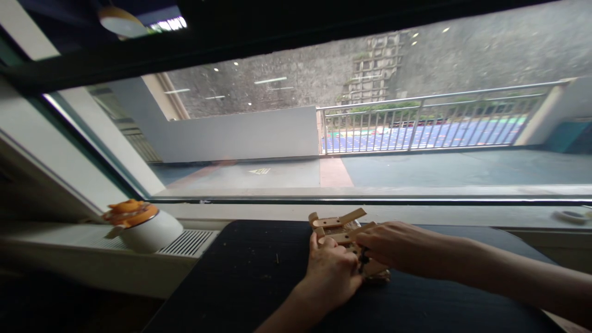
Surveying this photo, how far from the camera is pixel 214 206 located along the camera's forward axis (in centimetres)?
62.7

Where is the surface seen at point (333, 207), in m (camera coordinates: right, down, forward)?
(0.134, 0.206, 0.528)

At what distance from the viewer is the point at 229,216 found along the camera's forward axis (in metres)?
0.548

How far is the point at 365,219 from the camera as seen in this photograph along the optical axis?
46.0cm

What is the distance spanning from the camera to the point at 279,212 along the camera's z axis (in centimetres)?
52.7

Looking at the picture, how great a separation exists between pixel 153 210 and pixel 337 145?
277.4 cm

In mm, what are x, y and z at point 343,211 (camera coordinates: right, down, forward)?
(154, 204, 483)

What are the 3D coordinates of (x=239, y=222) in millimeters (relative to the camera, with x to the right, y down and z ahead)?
(-197, 261, 498)

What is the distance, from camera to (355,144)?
2.768 meters

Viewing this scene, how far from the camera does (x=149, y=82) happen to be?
2.348 metres

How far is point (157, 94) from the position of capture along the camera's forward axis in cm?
256.9

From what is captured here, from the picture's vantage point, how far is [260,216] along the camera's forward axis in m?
0.516

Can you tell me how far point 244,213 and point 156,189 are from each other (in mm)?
667

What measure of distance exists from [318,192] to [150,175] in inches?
36.42

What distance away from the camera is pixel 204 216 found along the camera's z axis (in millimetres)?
575
